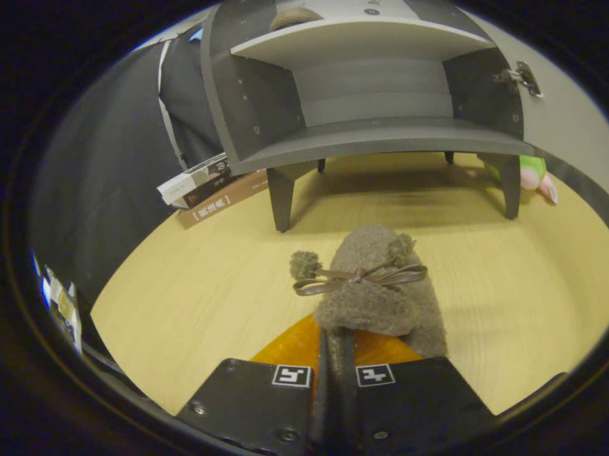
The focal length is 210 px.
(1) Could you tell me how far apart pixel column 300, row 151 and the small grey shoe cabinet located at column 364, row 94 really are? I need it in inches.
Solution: As the crow flies, pixel column 300, row 151 to the small grey shoe cabinet located at column 364, row 94 is 11.8 inches.
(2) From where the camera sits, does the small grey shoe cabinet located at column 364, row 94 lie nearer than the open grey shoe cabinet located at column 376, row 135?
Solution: no
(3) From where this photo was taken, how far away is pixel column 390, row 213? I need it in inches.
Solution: Measured from the camera, pixel column 390, row 213 is 10.8 inches away.
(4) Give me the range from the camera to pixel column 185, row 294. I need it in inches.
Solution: The depth of pixel column 185, row 294 is 9.2 inches.
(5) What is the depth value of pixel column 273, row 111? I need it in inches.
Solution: The camera sees pixel column 273, row 111 at a depth of 10.7 inches.
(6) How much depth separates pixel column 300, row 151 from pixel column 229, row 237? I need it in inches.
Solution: Depth-wise, pixel column 229, row 237 exceeds pixel column 300, row 151 by 5.6 inches.
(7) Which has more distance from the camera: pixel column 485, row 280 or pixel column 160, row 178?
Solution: Depth comparison of pixel column 160, row 178 and pixel column 485, row 280: the farther is pixel column 160, row 178.
